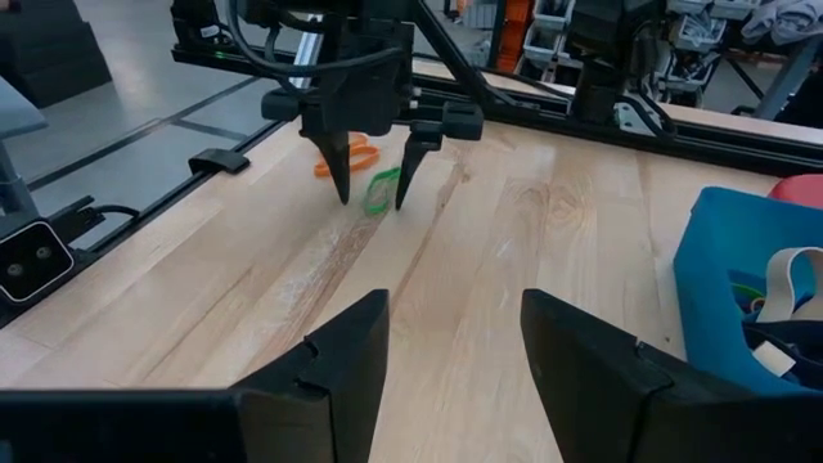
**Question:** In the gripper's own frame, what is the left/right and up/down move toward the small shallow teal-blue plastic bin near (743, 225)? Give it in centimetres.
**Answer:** 25.5 cm right; 5.5 cm down

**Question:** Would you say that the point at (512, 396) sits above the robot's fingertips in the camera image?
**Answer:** no

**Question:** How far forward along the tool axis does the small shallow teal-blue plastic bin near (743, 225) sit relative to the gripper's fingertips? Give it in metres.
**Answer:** 0.218 m

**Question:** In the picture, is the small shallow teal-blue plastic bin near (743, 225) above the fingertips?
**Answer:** yes

